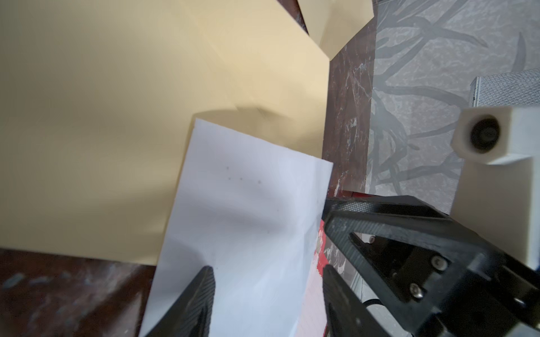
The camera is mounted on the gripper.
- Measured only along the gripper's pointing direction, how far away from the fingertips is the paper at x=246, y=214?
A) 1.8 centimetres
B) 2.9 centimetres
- B
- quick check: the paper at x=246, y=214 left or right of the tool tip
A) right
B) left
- B
